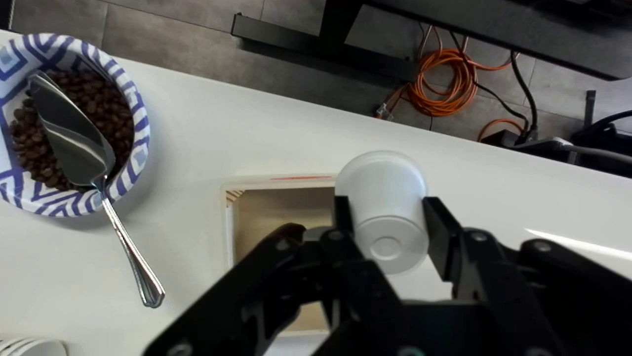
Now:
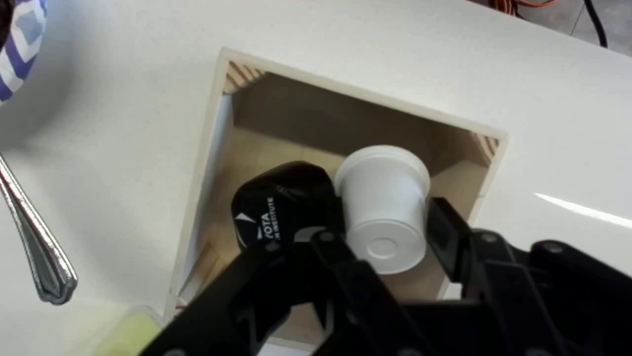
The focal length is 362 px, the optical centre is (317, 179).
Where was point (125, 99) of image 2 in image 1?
[183, 188]
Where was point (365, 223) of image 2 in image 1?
moved
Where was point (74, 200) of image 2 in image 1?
[150, 251]
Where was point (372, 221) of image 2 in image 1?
moved
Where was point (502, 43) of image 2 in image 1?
[407, 142]
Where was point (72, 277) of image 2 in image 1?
[162, 293]
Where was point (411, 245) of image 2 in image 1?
moved
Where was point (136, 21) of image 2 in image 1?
[191, 144]
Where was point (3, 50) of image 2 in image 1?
[125, 169]
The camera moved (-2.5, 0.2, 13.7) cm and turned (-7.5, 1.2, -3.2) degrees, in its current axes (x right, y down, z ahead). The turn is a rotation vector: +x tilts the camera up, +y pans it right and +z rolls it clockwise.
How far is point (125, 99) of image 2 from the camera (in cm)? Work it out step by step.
Same point in image 1: (183, 188)
Lens distortion: small
Corrected for the turn = (183, 188) rotated by (7.5, -1.2, 3.2) degrees = (174, 133)
Shift in x = 174 − 125 = 49 px
Pixels from centre = 174 − 317 = -143 px
Depth = (focal length × move right − pixels from centre × move ahead) ÷ shift = (362 × (-2.5) − (-143) × 13.7) ÷ 49 = (-905 − (-1959.1)) ÷ 49 = 1054.1 ÷ 49 = 21.5 cm
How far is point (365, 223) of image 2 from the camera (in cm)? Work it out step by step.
Same point in image 1: it moved, so can't triangulate
Depth by eye ≈ 15.5 cm
